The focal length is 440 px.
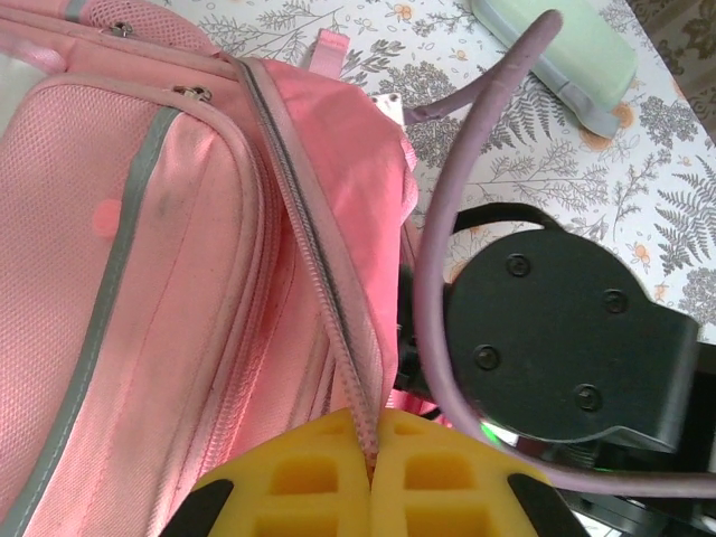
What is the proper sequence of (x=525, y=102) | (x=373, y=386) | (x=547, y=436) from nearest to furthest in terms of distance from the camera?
(x=373, y=386), (x=547, y=436), (x=525, y=102)

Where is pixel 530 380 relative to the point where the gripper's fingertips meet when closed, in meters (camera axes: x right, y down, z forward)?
(0.042, -0.006, 0.018)

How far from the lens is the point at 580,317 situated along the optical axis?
0.116m

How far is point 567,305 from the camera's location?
0.382 ft

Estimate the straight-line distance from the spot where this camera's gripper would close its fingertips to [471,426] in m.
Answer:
0.033

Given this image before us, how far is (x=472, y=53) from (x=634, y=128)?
0.635ft

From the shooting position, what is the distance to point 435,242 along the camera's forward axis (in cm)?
10.5

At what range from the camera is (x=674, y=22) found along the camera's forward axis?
505 mm

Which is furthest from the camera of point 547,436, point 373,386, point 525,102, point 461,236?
point 525,102

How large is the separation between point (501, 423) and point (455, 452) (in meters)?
0.044

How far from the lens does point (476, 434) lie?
11.2cm

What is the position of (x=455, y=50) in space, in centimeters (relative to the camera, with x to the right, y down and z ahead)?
(8.9, -20.8, 41.2)

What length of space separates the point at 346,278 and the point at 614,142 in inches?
18.14

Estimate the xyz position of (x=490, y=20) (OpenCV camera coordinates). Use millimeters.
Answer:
(121, -234, 407)

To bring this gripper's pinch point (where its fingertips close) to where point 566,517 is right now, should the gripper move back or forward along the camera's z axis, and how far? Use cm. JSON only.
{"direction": "back", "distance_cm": 4.0}

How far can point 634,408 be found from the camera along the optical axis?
0.357 feet

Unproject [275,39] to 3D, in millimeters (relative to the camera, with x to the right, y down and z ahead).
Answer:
(-73, -196, 369)

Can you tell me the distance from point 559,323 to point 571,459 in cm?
6.1

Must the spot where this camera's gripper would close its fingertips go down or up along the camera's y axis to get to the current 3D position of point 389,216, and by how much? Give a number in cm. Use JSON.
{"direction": "up", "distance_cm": 4.7}

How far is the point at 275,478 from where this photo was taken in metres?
0.067

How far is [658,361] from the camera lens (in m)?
0.111

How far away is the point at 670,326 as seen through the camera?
11.3 cm

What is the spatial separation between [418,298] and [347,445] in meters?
0.046

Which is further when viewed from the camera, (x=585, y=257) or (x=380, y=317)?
(x=585, y=257)

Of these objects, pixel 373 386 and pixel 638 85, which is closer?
pixel 373 386

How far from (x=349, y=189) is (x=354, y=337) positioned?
3.7cm

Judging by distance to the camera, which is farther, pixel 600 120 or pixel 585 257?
pixel 600 120
